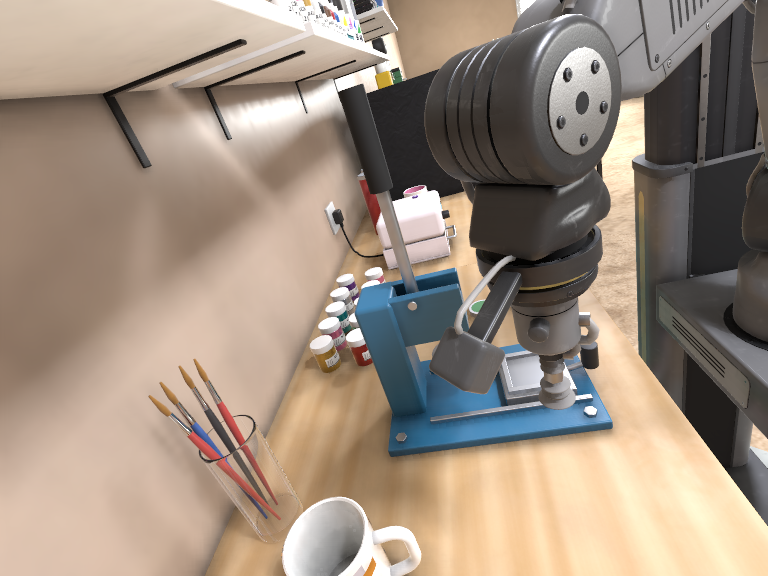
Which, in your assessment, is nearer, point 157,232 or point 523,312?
point 523,312

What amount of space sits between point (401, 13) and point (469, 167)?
791.9 cm

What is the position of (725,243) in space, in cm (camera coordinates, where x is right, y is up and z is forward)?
(58.6, 7.6, 69.1)

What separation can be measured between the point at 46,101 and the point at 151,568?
492 millimetres

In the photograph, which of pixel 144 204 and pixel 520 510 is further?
pixel 144 204

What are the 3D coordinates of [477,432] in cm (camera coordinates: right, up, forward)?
(12.1, -18.6, 51.9)

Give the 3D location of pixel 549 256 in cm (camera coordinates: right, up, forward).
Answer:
(8.8, 1.7, 21.3)

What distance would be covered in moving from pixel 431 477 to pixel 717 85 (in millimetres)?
690

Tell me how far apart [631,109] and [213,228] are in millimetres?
6586

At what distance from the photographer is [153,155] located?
1.796 ft

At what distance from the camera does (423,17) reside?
6.709 meters

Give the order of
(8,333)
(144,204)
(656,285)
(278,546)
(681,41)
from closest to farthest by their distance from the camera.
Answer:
(681,41) < (8,333) < (278,546) < (144,204) < (656,285)

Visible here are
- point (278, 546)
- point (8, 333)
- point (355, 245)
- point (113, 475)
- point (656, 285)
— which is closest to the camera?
point (8, 333)

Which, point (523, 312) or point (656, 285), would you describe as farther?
point (656, 285)

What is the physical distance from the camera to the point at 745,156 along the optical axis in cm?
62.5

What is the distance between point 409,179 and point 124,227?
1.189 metres

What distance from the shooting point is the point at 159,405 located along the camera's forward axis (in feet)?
1.329

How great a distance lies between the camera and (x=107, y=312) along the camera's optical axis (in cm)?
42.8

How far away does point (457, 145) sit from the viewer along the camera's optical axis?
204 millimetres

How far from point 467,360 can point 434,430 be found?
39.8cm

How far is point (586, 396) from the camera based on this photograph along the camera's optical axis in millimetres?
508

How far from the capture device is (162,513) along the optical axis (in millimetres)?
440

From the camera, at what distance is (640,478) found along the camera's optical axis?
423 millimetres
